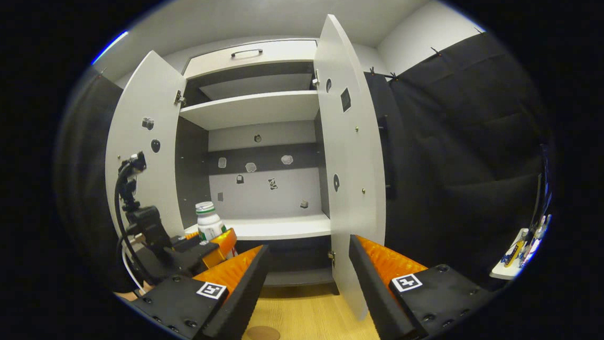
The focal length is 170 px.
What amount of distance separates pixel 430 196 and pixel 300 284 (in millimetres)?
1009

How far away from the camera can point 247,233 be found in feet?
1.71

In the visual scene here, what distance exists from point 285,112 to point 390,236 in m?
1.15

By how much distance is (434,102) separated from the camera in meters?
0.77

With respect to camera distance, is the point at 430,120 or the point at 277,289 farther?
the point at 430,120

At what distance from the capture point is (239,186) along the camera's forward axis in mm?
783

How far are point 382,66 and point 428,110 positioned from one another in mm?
1033

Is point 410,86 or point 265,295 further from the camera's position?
point 410,86

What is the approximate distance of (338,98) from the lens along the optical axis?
31.6 cm

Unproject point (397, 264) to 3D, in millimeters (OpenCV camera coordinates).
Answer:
(65, 72, 85)

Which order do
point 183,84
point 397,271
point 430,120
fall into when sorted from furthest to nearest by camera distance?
point 430,120 → point 183,84 → point 397,271

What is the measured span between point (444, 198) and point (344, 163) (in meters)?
1.00

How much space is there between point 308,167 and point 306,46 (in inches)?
24.89

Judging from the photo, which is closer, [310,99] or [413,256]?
[310,99]

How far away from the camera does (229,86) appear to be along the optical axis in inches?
24.66

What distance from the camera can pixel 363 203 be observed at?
0.24m

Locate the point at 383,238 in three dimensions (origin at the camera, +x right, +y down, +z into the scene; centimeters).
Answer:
(11.3, 10.8, 19.8)

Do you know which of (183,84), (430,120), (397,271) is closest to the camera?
(397,271)

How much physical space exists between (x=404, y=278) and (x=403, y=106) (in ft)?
4.37

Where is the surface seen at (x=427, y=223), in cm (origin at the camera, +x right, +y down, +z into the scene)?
(88.9, 42.9, 89.7)

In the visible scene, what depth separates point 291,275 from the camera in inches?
21.14

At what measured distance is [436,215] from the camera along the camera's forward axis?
0.85 meters

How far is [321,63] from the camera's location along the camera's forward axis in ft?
1.35
